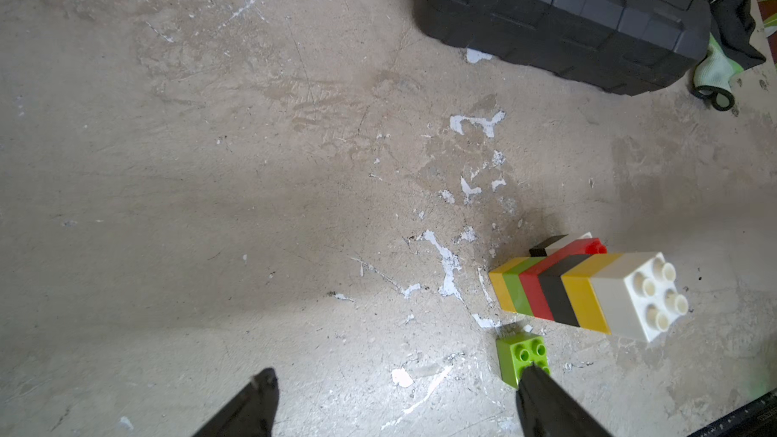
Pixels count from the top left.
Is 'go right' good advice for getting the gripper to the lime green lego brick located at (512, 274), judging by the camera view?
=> Yes
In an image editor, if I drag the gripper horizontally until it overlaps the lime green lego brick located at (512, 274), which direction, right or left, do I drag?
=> Right
